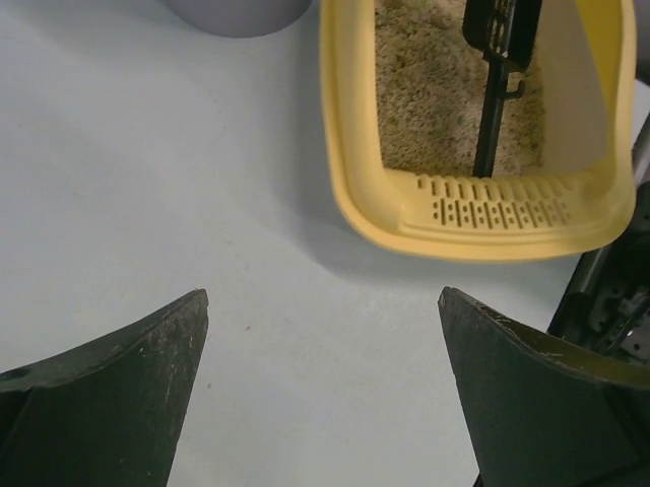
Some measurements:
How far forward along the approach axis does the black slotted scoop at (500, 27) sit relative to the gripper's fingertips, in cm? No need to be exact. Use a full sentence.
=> The remaining forward travel before the fingers are even with the black slotted scoop at (500, 27) is 28 centimeters.
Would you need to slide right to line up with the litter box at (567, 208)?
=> yes
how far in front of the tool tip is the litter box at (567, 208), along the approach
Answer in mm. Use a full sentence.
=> Along where the gripper points, the separation between its tips and the litter box at (567, 208) is 155 millimeters.
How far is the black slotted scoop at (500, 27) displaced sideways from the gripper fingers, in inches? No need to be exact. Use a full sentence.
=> The off-center distance of the black slotted scoop at (500, 27) from the gripper centerline is 6 inches right.
